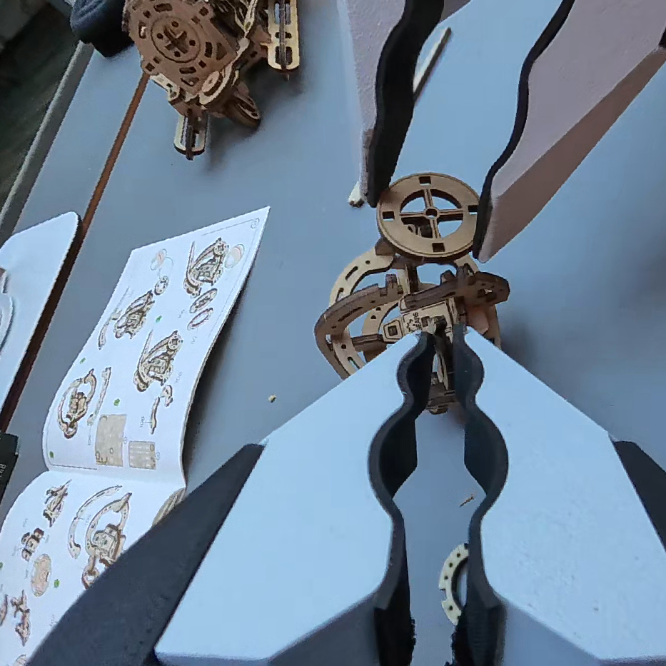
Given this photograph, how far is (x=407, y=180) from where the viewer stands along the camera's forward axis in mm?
162

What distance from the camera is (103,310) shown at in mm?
421

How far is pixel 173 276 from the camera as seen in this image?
37.1 cm

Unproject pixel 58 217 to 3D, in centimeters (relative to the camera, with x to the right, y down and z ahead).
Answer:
(-22.5, -9.4, 57.0)

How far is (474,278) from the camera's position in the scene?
0.156 m

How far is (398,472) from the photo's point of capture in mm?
105

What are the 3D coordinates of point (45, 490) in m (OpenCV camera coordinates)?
(-0.151, 0.090, 0.349)

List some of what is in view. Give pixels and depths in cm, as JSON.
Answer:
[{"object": "flat spoked disc", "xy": [430, 215], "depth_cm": 15.7}, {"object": "finished wooden model", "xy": [200, 28], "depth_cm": 35.0}]

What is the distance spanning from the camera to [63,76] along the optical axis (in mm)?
4603

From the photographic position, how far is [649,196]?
0.559ft

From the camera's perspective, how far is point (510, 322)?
188mm
